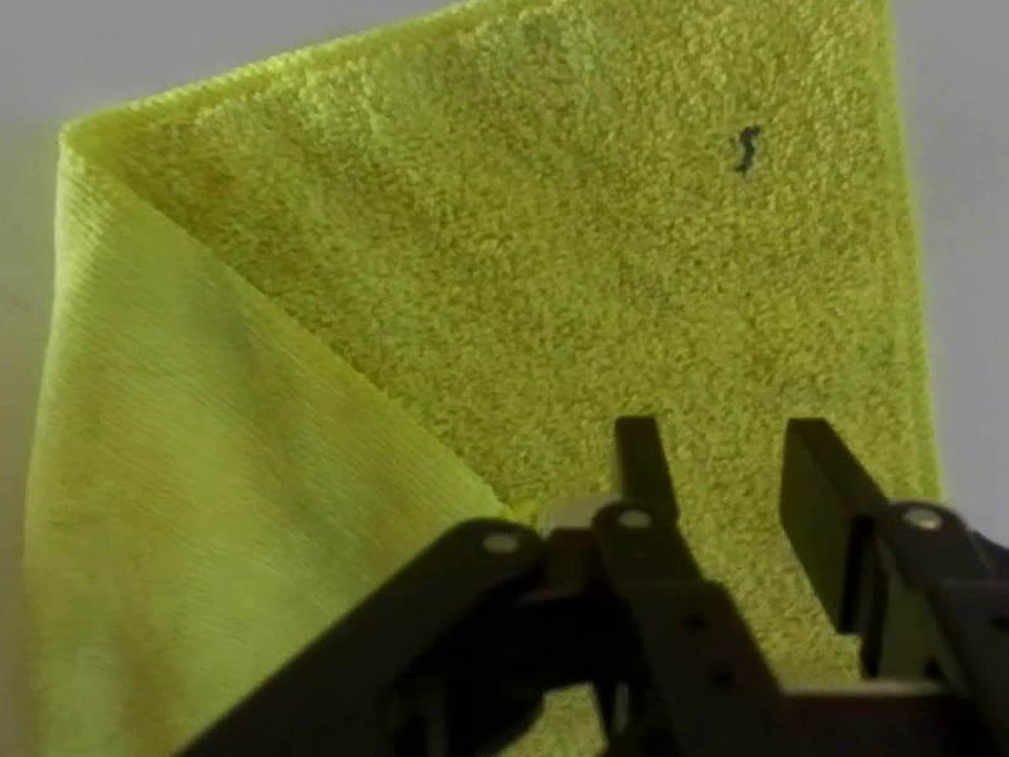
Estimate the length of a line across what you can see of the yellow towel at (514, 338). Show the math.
True span ≈ 19.6 cm
Edge pixels: (41, 418), (916, 272)
Span in the image = √((916 − 41)² + (418 − 272)²) = 887 px
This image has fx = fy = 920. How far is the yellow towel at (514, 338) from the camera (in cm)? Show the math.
Depth = focal length × true span ÷ span in the image = 920 × 19.6 ÷ 887 = 20.3 cm
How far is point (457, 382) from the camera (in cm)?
21.3
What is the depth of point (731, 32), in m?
0.19
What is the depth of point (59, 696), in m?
0.22
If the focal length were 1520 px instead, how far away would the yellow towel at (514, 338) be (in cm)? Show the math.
Depth = focal length × true span ÷ span in the image = 1520 × 19.6 ÷ 887 = 33.6 cm
